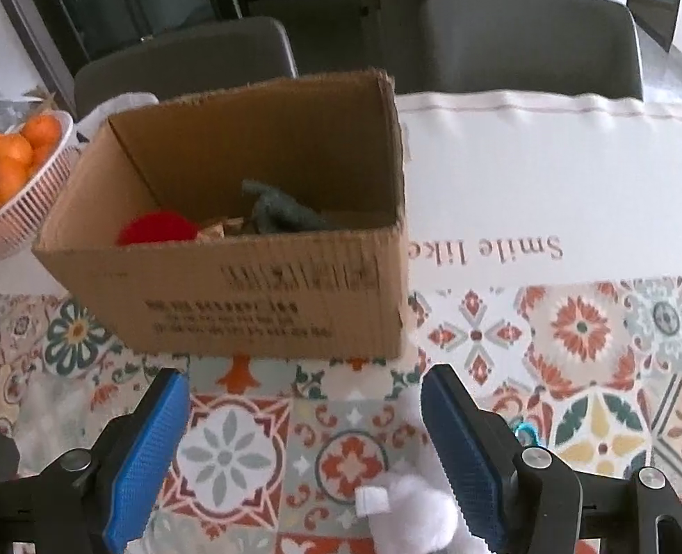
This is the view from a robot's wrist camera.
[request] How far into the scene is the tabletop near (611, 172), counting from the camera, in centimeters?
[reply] 39.6 cm.
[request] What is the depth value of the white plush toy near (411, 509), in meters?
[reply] 0.197 m.
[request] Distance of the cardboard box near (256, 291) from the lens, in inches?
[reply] 9.3 in.
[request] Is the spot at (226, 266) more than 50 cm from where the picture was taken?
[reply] No.
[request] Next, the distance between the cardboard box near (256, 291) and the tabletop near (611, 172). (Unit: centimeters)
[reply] 40.2 cm.
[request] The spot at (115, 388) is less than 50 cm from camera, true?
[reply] Yes.
